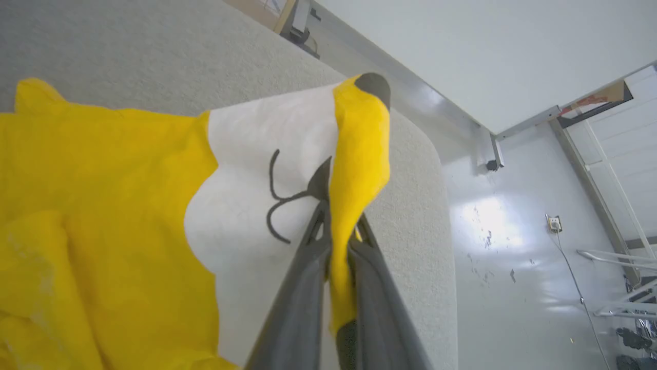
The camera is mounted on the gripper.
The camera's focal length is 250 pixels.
(1) Next, the distance between the garment @ <102, 205> and the spot at <566, 316>.
Solution: around 78.5 inches
(2) Could you estimate how far the garment @ <102, 205> is from the camera?
Solution: around 5.4 inches
(3) I need the actual distance from the spot at <445, 336> to the spot at <215, 102>, not the on-screen one.
Solution: around 13.6 inches
